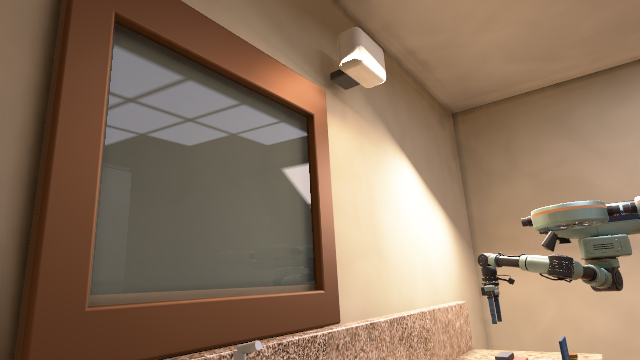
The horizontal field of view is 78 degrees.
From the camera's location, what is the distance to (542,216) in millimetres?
1476

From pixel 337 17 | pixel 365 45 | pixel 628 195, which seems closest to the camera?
pixel 365 45

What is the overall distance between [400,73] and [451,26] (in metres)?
0.437

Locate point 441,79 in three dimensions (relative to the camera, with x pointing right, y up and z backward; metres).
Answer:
(0.873, 0.722, -2.861)

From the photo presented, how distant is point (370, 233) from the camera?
183.6 centimetres

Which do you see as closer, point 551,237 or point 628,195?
point 551,237

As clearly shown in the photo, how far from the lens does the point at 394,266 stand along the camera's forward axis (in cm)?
197.1

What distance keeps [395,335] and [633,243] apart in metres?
2.011

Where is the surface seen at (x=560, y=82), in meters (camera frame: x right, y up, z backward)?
(1.815, 0.736, -3.006)

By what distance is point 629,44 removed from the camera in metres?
2.555

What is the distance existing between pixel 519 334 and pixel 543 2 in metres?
2.202

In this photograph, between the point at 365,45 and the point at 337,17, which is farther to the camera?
the point at 337,17

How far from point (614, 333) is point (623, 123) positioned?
139.7 centimetres

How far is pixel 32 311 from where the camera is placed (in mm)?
684

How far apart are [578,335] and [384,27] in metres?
2.378

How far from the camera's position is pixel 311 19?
178.2cm

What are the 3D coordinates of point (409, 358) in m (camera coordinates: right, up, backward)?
(0.370, -0.738, -1.646)

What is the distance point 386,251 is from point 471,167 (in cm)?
169.6

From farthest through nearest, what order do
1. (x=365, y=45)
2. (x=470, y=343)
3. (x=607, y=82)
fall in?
1. (x=607, y=82)
2. (x=470, y=343)
3. (x=365, y=45)

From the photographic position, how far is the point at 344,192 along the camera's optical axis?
5.639 ft

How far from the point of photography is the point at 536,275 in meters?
2.871

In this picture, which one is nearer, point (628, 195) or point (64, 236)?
point (64, 236)

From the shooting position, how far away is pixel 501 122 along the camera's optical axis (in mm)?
3205
